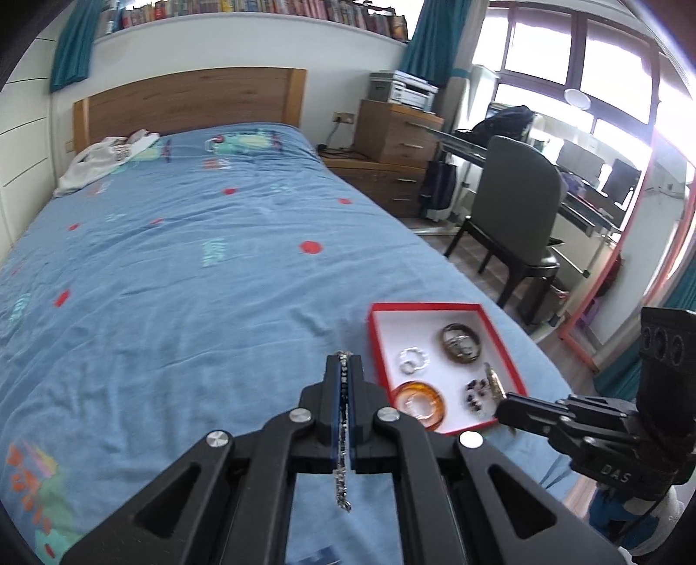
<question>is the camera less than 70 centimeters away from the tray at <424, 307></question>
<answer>Yes.</answer>
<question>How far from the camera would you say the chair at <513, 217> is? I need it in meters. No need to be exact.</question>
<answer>That's 0.87 meters.</answer>
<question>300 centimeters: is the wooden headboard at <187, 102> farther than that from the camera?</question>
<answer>No.</answer>
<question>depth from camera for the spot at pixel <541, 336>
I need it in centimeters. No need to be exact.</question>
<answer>That's 118 centimeters.</answer>
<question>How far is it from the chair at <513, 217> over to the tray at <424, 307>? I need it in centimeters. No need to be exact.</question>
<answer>Around 78 centimeters, point to point.</answer>
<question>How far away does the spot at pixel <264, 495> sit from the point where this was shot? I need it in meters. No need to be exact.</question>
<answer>I'd estimate 0.05 meters.</answer>
